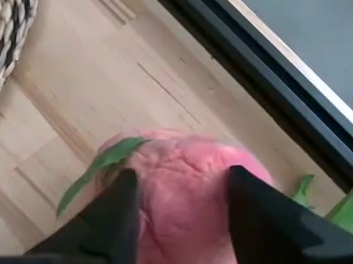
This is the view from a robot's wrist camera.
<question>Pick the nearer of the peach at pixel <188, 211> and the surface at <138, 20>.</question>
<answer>peach at pixel <188, 211></answer>
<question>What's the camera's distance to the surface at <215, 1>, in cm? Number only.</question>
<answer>18.7</answer>
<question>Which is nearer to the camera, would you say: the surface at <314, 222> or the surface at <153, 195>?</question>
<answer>surface at <314, 222></answer>
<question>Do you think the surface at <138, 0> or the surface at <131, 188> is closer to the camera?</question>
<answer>surface at <131, 188></answer>
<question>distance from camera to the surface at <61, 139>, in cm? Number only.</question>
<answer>15.7</answer>
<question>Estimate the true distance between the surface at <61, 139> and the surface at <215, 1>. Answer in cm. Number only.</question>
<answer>10.7</answer>
